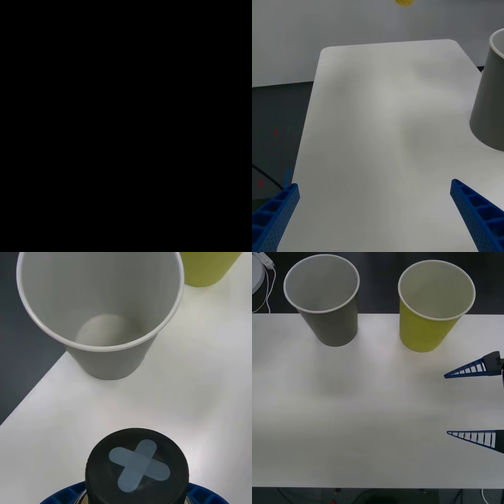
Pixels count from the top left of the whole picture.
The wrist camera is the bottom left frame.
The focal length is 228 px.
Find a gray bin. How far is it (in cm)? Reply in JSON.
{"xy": [103, 298], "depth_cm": 46.3}
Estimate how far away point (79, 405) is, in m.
0.478
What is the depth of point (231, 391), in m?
0.509
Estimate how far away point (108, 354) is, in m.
0.284
